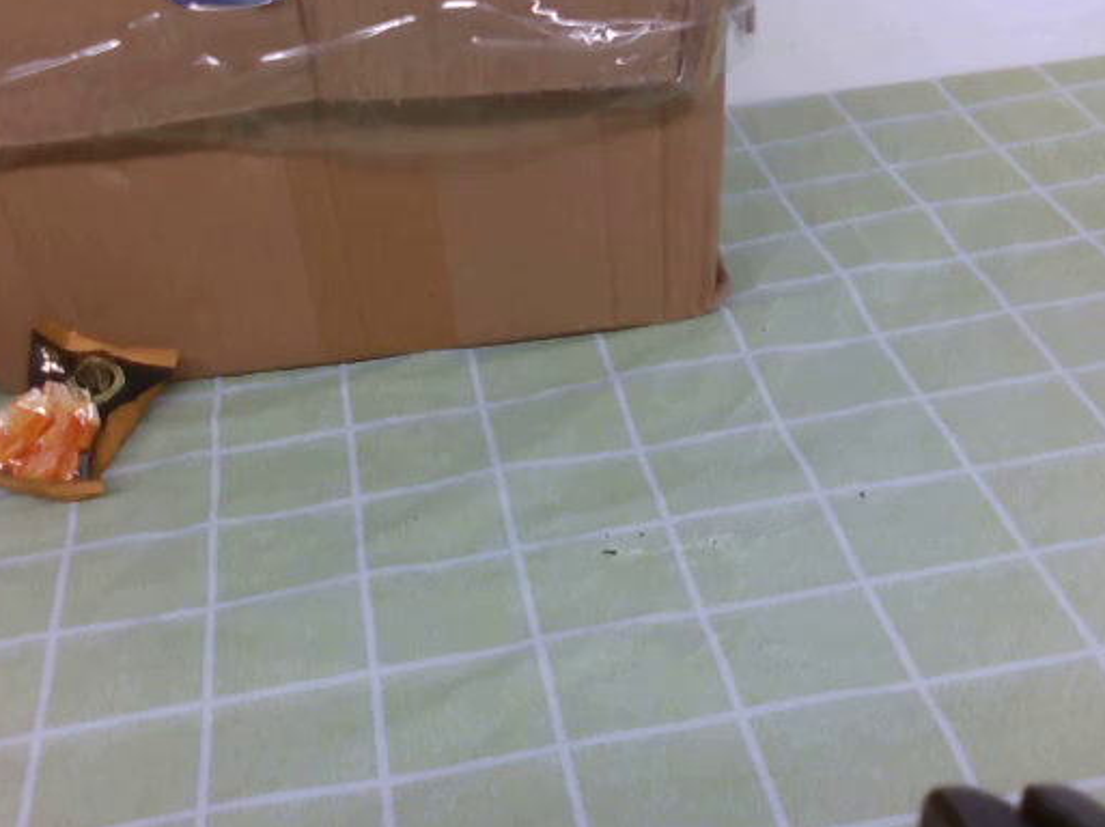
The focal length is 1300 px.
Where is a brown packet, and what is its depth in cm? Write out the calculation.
Pixel: (98, 386)
Edge pixels: (18, 492), (105, 343)
Span in pixels = √((105 - 18)² + (492 - 343)²) = 173 px
True span ≈ 6.2 cm
Depth = focal length · true span / span in pixels = 1300 · 6.2 / 173 = 46.6 cm
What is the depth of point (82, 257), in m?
0.454
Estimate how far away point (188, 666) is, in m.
0.385
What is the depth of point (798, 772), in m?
0.332
